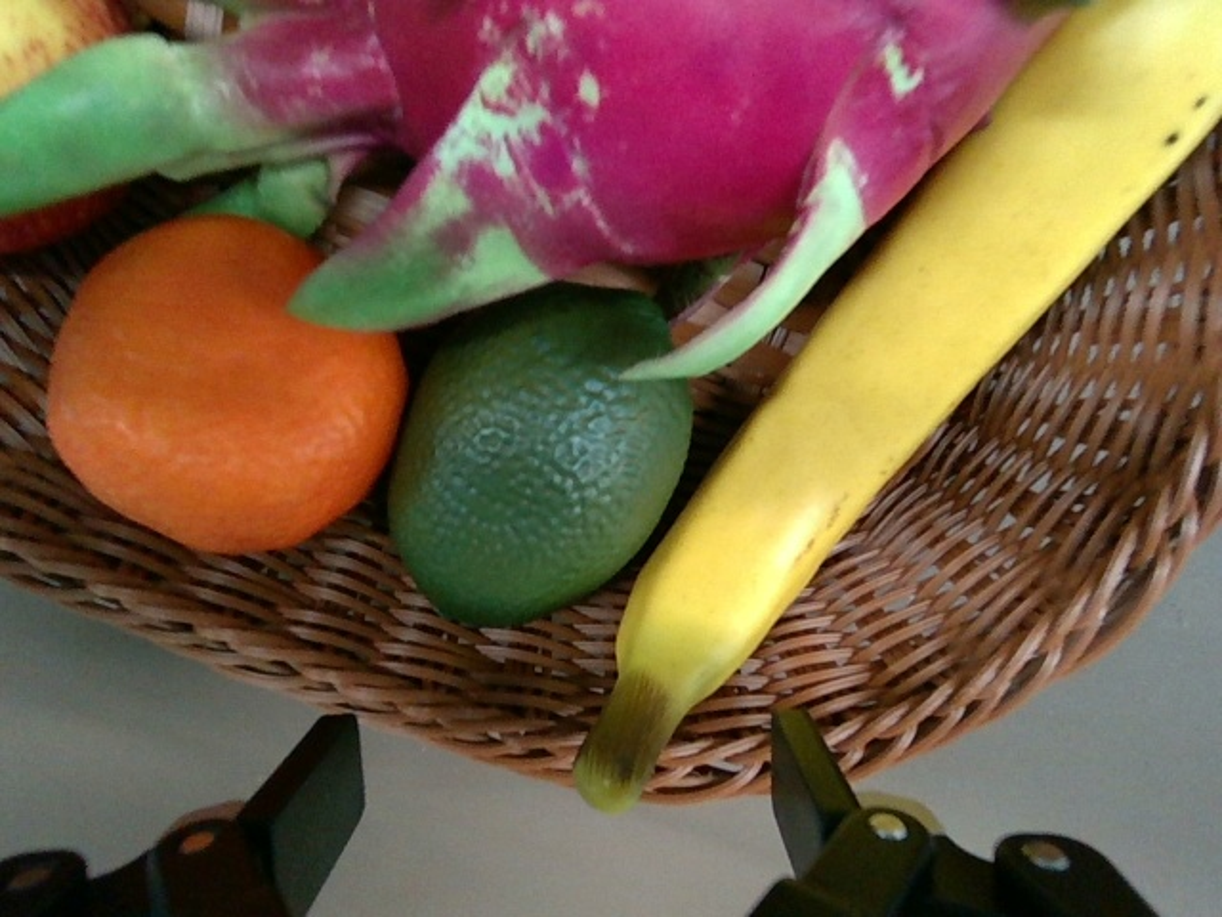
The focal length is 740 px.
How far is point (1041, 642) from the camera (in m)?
0.162
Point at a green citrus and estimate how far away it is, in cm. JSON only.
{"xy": [537, 447], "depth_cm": 14.9}
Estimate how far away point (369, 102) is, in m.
0.125
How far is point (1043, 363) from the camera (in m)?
0.182
